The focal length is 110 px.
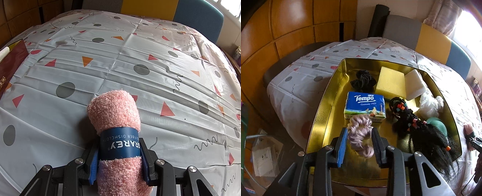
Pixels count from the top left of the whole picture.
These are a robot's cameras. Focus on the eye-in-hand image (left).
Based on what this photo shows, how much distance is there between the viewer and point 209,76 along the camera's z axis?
0.238 meters

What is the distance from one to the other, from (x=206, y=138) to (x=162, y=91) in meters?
0.112

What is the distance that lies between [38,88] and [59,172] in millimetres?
143

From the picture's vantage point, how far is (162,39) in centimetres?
32.3

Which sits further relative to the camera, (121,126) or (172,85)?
(172,85)

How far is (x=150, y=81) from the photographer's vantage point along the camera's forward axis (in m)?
0.183

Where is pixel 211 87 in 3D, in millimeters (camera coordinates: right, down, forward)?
(229, -36, 212)

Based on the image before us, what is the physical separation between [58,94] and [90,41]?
171 millimetres

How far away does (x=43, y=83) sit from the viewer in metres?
0.153

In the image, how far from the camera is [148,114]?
145mm

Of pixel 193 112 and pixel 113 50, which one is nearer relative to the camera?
pixel 193 112

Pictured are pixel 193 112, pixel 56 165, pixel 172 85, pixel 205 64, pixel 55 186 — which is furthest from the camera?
pixel 205 64

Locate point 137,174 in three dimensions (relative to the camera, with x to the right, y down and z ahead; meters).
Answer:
(0.014, 0.059, 0.071)

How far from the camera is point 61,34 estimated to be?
0.898 feet

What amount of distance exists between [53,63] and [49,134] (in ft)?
0.471

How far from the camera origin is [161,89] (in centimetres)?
17.5

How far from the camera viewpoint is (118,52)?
8.77 inches

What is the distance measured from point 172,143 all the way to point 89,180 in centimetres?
11.0

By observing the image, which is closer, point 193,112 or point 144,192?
point 144,192

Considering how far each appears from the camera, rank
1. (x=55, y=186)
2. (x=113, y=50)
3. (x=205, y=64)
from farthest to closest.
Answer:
(x=205, y=64) → (x=113, y=50) → (x=55, y=186)

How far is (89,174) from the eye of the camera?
2.40 inches

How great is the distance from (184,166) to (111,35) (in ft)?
1.102

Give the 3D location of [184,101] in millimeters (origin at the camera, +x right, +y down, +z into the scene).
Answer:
(110, 3, 168)
